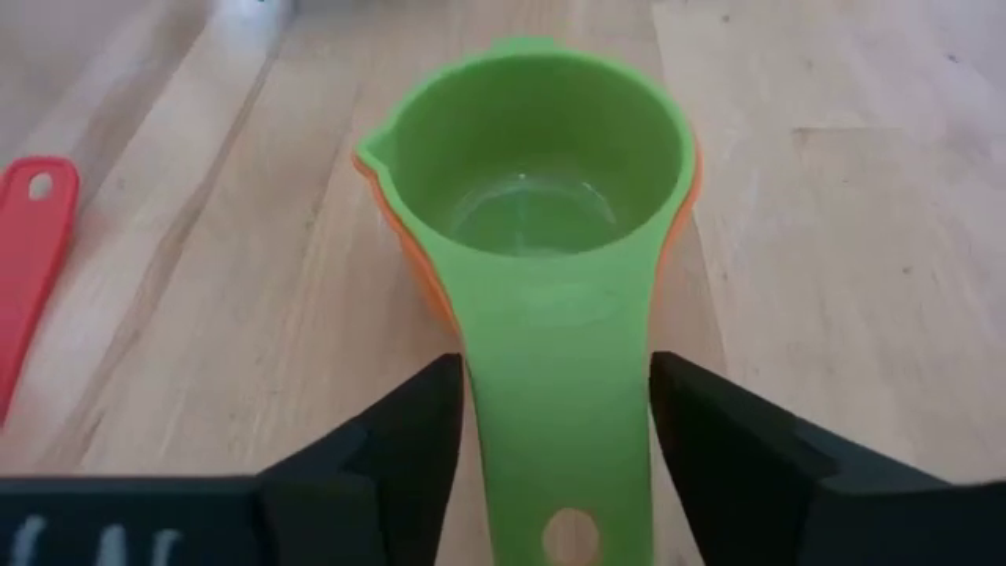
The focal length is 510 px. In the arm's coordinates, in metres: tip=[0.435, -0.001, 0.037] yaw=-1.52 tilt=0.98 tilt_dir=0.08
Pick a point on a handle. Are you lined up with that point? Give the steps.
Handle: pixel (40, 181)
Going straight down, the gripper lands at: (553, 372)
Error right in the picture ≈ -0.186 m
Error up in the picture ≈ 0.092 m
Picture right, in the arm's axes = (cos(yaw), sin(yaw)) = (cos(-1.52), sin(-1.52)) = (0.051, -0.999)
Picture up, in the arm's axes = (-sin(yaw), cos(yaw)) = (0.999, 0.051)
Move = error right · picture right + error up · picture up = -0.186 · (0.051, -0.999) + 0.092 · (0.999, 0.051) = (0.082, 0.191) m
New position = tip + move = (0.435, -0.001) + (0.082, 0.191) = (0.517, 0.190) m
Length of the move = √(0.082² + 0.191²) = 0.208 m
Lined up (within 0.02 m)? 0.208 ≥ 0.02, so no
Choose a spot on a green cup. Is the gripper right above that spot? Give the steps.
Green cup: pixel (528, 159)
Going straight down, the gripper lands at: (553, 372)
Error right in the picture ≈ -0.004 m
Error up in the picture ≈ 0.083 m
Picture right, in the arm's axes = (cos(yaw), sin(yaw)) = (cos(-1.52), sin(-1.52)) = (0.051, -0.999)
Picture up, in the arm's axes = (-sin(yaw), cos(yaw)) = (0.999, 0.051)
Move = error right · picture right + error up · picture up = -0.004 · (0.051, -0.999) + 0.083 · (0.999, 0.051) = (0.083, 0.008) m
New position = tip + move = (0.435, -0.001) + (0.083, 0.008) = (0.518, 0.007) m
Length of the move = √(0.083² + 0.008²) = 0.083 m
Lined up (within 0.02 m)? 0.083 ≥ 0.02, so no
